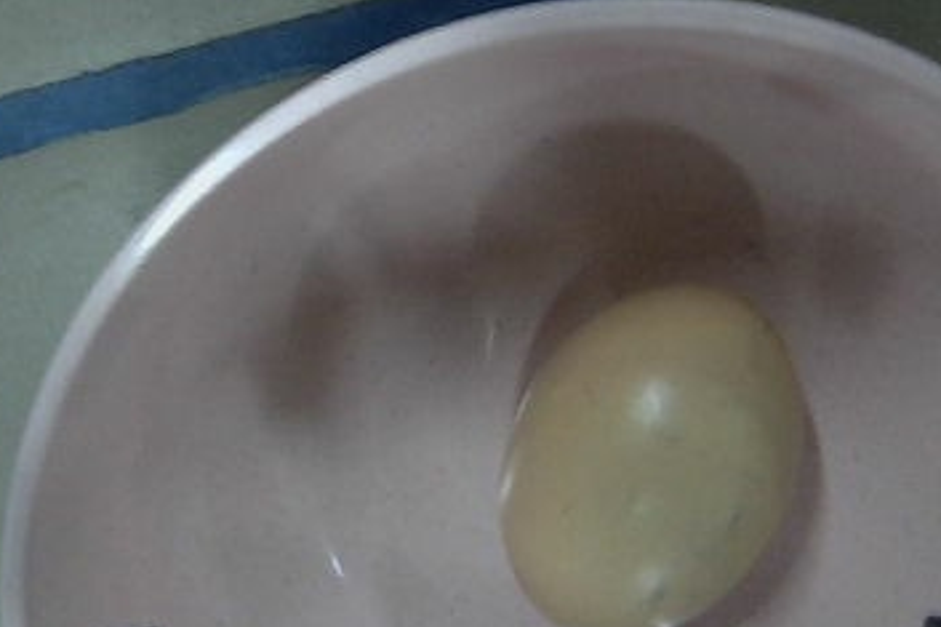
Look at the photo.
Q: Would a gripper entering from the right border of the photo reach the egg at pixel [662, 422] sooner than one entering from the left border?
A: Yes.
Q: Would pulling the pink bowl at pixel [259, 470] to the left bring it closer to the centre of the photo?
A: No.
